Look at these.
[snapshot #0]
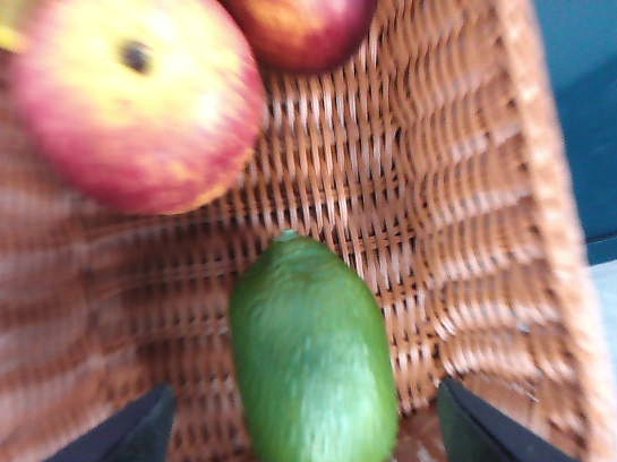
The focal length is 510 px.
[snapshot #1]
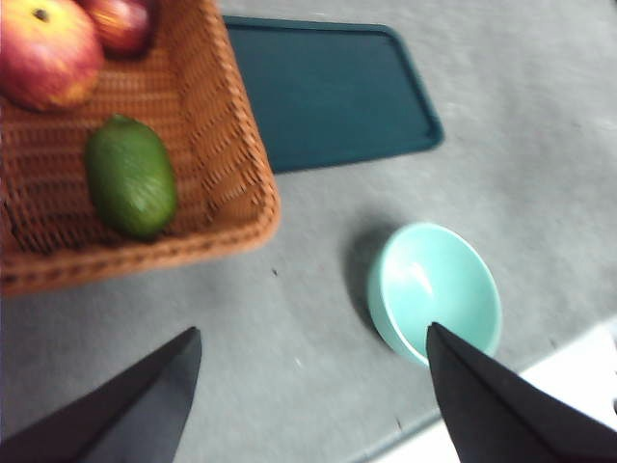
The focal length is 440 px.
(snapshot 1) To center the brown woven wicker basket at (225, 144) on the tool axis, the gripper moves 69mm to the left and 17mm up.
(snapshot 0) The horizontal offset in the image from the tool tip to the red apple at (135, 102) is 47mm to the left.
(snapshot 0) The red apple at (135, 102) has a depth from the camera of 138mm.
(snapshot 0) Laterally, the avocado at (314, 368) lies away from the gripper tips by 1mm to the right.
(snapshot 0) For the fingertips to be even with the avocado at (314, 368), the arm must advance 28mm.
